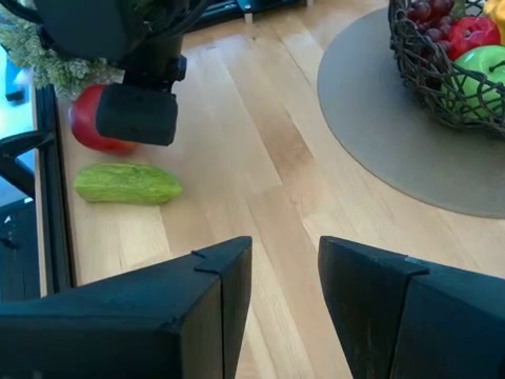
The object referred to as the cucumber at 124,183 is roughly 4.8 inches long.
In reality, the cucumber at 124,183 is 1.7 inches wide.
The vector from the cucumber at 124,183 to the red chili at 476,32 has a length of 17.2 inches.
